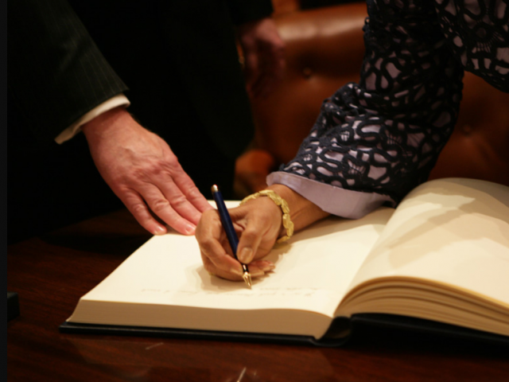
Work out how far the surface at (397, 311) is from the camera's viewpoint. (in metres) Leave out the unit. 0.704
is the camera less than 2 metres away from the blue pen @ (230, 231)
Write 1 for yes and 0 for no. 1
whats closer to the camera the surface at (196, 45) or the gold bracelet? gold bracelet
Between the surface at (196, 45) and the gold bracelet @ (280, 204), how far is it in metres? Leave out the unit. 0.525
